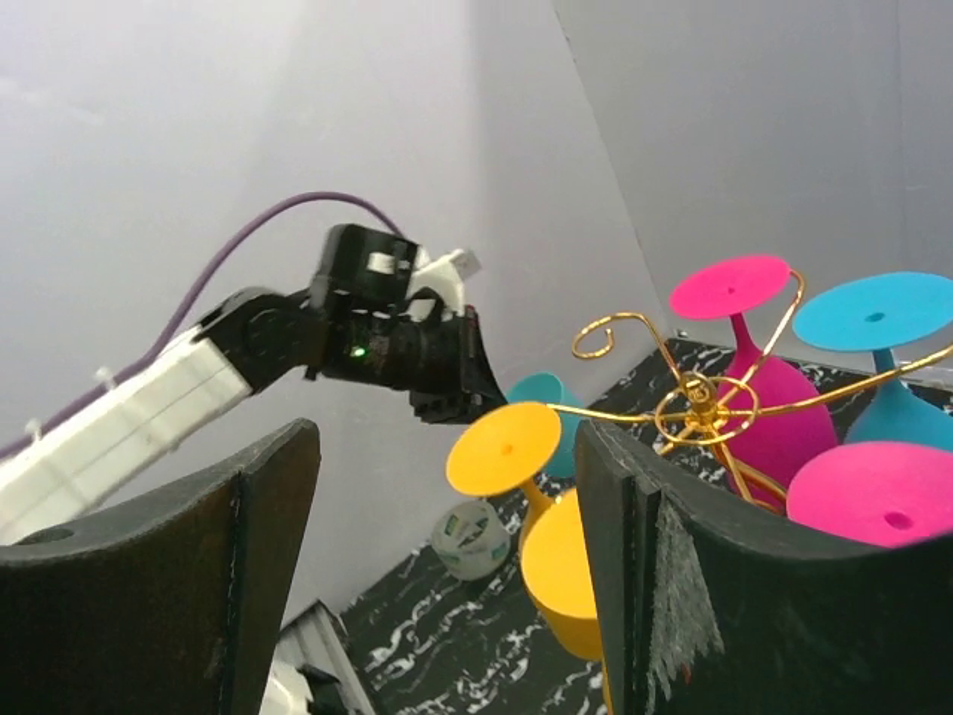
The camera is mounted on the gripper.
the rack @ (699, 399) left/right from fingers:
13.2 cm right
